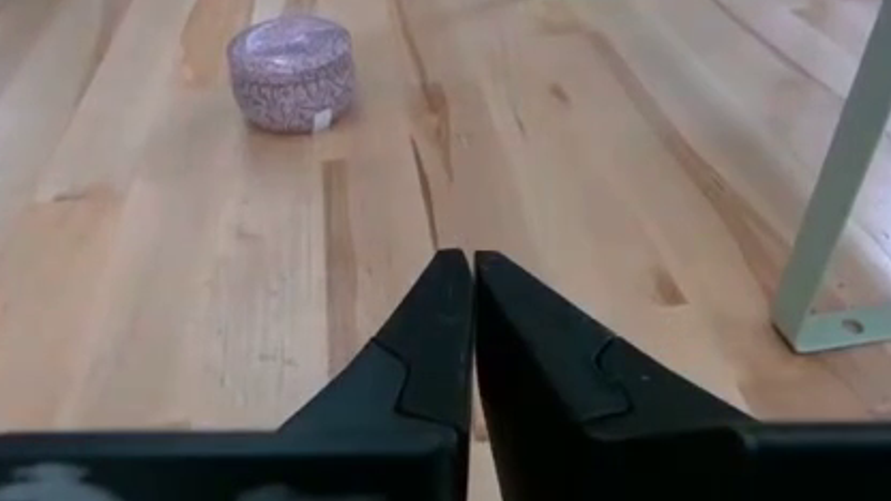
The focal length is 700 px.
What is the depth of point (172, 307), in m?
0.259
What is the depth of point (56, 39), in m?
0.446
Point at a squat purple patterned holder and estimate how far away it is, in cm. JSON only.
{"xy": [294, 52], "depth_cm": 33.3}
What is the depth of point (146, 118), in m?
0.366
